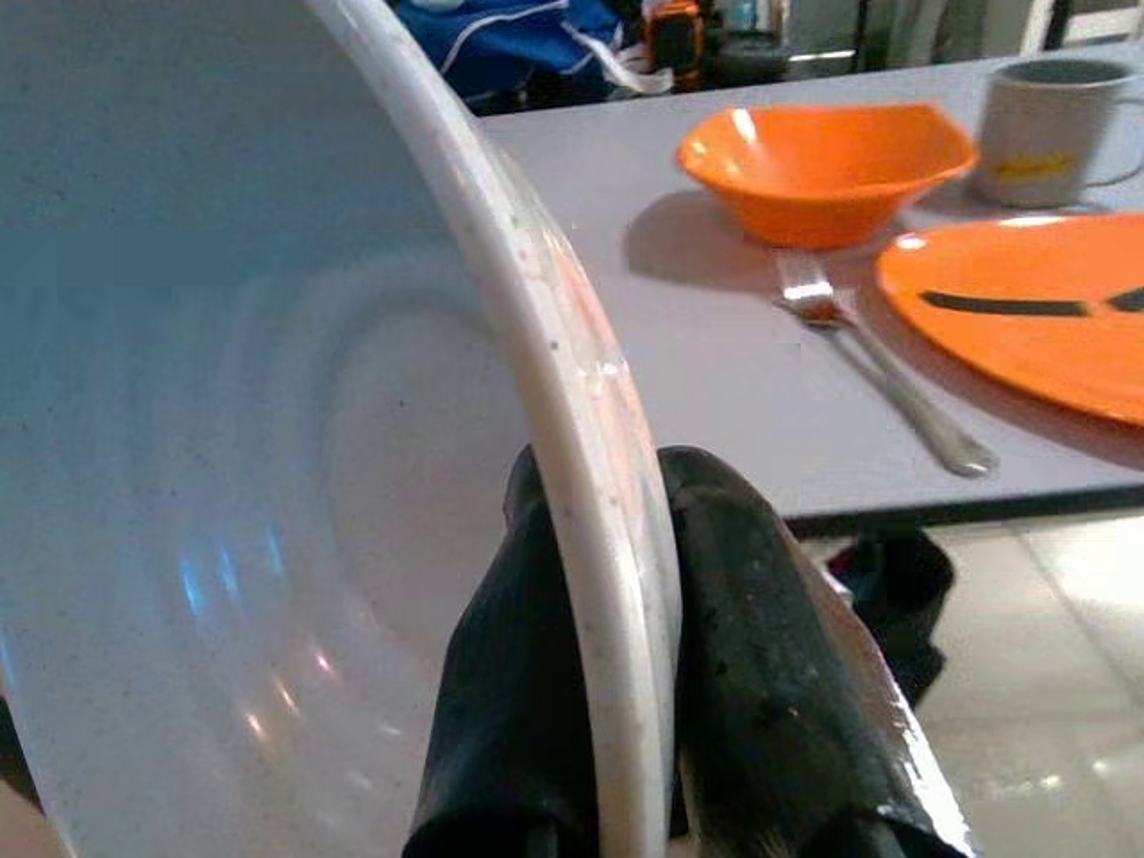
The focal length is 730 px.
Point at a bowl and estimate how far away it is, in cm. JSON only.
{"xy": [776, 159], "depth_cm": 53.9}
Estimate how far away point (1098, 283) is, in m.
0.397
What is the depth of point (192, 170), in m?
0.116
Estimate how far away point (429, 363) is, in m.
0.121
